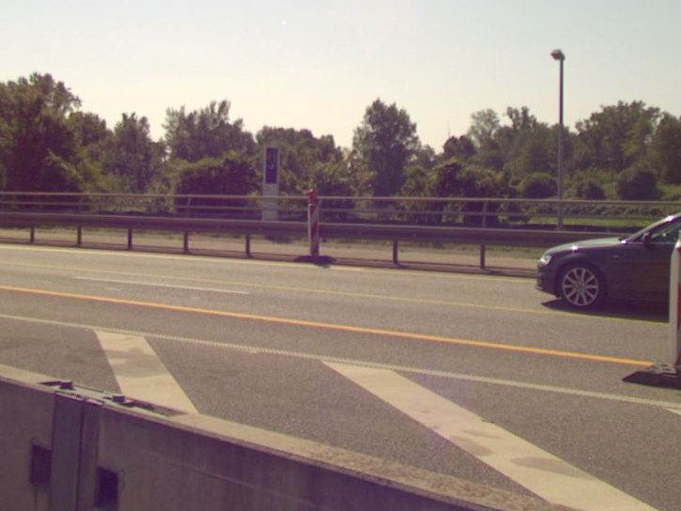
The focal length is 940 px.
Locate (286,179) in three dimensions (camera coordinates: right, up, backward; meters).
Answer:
(-1.63, 2.18, -27.65)

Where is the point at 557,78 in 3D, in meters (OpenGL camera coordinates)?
(5.07, 4.03, -21.88)

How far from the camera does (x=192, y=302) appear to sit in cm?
1365

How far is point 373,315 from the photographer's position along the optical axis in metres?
12.6

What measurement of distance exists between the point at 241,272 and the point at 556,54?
29.9 feet

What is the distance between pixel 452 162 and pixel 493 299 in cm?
1051

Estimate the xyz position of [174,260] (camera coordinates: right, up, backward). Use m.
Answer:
(-3.74, -0.09, -20.97)

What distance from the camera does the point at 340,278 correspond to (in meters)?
17.0

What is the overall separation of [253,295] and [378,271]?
398 centimetres

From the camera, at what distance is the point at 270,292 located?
14800mm

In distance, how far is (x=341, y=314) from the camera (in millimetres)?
12682

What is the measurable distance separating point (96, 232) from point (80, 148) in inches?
270

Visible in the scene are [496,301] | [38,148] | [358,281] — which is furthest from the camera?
[38,148]

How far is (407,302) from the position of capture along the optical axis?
45.0 feet

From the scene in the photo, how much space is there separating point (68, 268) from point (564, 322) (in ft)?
35.8

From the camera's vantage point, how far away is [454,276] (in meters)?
17.4

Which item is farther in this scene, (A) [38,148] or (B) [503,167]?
(A) [38,148]

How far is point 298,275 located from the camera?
17399 millimetres

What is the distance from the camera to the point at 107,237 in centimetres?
2732

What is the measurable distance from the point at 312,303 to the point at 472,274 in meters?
5.01

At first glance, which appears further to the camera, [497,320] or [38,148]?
[38,148]

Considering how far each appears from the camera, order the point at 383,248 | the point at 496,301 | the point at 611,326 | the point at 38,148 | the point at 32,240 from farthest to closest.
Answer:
1. the point at 38,148
2. the point at 32,240
3. the point at 383,248
4. the point at 496,301
5. the point at 611,326

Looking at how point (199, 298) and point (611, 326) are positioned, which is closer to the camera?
point (611, 326)
